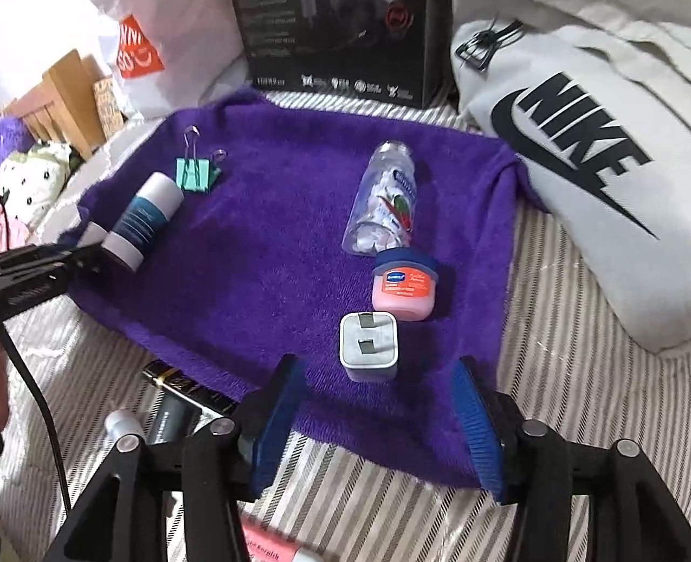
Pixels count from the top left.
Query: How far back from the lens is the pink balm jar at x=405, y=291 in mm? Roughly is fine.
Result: 169 millimetres
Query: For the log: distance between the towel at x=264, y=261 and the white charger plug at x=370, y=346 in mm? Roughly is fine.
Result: 101 millimetres
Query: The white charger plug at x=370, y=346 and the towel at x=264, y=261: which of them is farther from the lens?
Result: The towel
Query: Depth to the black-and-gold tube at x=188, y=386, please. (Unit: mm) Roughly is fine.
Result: 164 millimetres
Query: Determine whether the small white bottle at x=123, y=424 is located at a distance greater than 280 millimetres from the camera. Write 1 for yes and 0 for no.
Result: 0
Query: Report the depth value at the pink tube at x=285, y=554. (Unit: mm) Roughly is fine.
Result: 119 millimetres
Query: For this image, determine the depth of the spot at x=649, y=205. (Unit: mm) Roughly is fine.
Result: 112 millimetres
